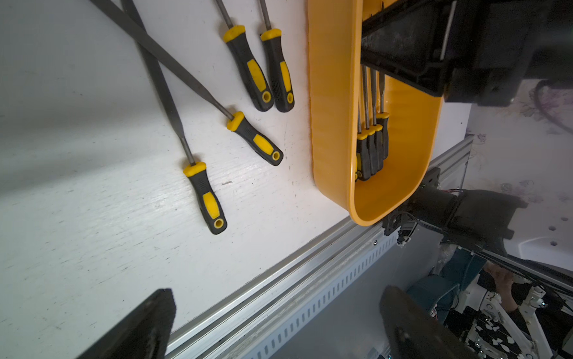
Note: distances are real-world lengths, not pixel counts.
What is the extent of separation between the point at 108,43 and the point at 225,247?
17.0 centimetres

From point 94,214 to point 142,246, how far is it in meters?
0.04

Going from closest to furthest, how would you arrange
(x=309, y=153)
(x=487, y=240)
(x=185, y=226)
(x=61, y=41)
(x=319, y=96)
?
(x=61, y=41) → (x=185, y=226) → (x=319, y=96) → (x=309, y=153) → (x=487, y=240)

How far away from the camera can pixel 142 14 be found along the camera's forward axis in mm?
126

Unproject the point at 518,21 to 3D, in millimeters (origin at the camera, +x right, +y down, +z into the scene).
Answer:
(107, -68, 103)

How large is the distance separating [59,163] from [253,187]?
0.14m

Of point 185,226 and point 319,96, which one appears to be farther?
point 319,96

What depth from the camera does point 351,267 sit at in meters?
0.38

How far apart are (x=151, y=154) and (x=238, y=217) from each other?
9.3cm

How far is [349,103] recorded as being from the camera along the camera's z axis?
173 millimetres

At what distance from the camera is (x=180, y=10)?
13.7cm

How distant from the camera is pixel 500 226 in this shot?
331 millimetres

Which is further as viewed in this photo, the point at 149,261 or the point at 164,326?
the point at 149,261

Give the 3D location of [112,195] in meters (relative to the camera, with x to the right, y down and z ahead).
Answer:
(-0.118, 0.010, 0.143)

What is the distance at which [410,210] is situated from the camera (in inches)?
16.67

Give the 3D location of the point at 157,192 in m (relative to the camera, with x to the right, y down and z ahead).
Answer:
(-0.097, 0.009, 0.160)

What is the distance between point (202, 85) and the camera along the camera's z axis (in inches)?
6.22

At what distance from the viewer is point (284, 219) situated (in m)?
0.25

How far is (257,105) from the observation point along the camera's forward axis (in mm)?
181

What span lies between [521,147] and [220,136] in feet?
2.36

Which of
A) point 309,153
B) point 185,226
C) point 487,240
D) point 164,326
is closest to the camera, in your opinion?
point 164,326

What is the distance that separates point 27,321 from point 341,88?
265 millimetres

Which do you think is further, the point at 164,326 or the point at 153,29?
the point at 153,29
